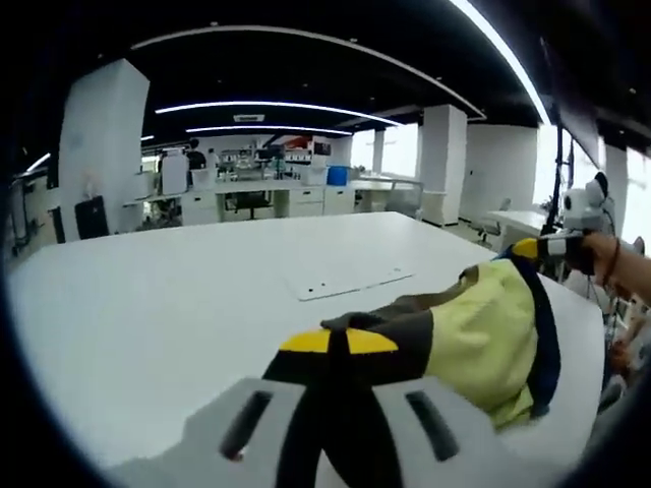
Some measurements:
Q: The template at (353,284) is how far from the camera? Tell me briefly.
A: I'd estimate 46 cm.
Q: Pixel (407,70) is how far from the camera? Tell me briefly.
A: I'd estimate 258 cm.
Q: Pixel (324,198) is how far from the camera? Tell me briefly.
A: I'd estimate 243 cm.
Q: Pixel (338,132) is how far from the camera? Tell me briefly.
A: I'd estimate 596 cm.
